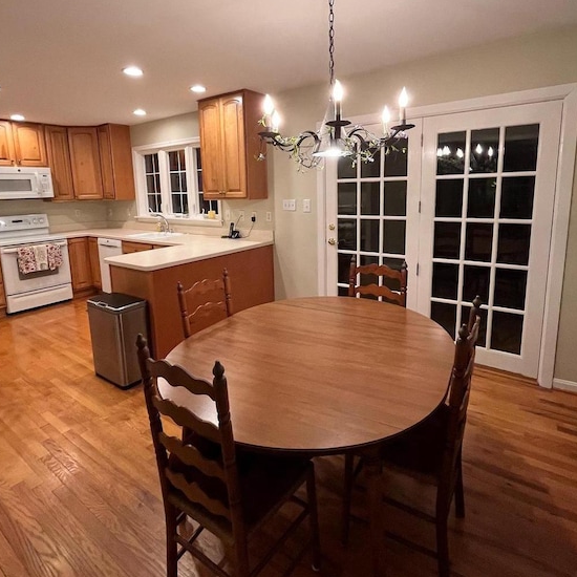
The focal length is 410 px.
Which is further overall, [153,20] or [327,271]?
[327,271]

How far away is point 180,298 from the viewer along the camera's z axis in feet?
6.70

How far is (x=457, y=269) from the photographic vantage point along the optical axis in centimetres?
314

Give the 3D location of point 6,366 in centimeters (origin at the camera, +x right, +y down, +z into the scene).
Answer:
(-237, 66, 342)

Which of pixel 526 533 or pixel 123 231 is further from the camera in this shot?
pixel 123 231

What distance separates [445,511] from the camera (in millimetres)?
1399

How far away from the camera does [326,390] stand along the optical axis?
1393mm

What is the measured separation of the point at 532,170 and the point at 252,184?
2.28 metres

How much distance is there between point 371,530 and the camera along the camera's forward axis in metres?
1.29

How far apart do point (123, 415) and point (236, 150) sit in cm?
248

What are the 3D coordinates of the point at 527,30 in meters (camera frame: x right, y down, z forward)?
(1.47, -1.59, 2.52)

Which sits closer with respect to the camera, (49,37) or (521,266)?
(49,37)

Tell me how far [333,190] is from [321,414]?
269cm

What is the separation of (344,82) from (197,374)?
9.36 ft

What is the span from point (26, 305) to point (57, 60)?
10.2 feet

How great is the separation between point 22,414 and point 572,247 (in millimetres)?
3749

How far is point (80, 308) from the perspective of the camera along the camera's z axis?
5.08m

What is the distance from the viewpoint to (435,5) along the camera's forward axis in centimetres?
215

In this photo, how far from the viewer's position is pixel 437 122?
2999 millimetres

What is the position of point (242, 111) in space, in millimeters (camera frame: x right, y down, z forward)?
(-412, -1596, 3679)

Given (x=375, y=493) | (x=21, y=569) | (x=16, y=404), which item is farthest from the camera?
(x=16, y=404)

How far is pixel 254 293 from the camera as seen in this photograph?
4018 mm

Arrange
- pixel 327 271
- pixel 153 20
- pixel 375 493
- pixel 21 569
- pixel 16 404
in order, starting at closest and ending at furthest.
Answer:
pixel 375 493 < pixel 21 569 < pixel 153 20 < pixel 16 404 < pixel 327 271
